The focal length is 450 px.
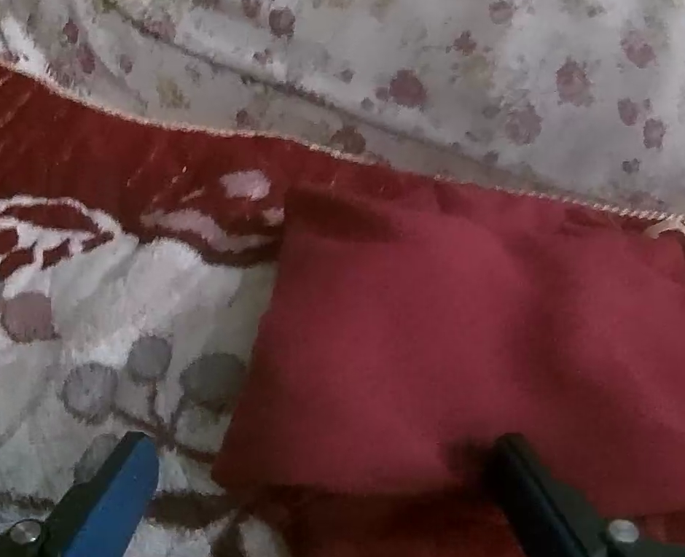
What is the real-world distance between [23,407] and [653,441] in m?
0.227

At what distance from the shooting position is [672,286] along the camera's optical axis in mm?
176

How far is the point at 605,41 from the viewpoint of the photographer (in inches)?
9.11

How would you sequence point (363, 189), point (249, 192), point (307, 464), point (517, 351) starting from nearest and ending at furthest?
1. point (307, 464)
2. point (517, 351)
3. point (249, 192)
4. point (363, 189)

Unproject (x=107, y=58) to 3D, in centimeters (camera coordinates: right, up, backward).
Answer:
(-18.7, 18.2, -29.6)

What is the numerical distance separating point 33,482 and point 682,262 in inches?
13.19

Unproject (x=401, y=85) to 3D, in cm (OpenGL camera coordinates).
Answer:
(3.9, 12.7, -27.4)

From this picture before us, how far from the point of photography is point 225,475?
11.2 cm

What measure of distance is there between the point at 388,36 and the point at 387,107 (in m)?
0.049

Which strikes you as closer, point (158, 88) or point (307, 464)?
point (307, 464)

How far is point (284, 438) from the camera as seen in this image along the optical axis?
0.355 ft

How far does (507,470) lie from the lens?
9.7 cm

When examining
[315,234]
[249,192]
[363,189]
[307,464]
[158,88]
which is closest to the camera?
[307,464]

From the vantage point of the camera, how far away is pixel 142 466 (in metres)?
0.100

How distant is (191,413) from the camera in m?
0.145

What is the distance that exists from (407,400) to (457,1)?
0.256 meters

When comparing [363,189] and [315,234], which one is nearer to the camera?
[315,234]

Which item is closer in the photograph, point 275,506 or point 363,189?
point 275,506

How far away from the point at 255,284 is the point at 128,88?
0.765ft

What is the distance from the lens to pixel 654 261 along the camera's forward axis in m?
0.206

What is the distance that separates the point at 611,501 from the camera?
0.100m

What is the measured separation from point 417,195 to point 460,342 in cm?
11.5

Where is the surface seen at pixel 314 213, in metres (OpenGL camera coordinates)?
(-0.011, 0.026, -0.181)
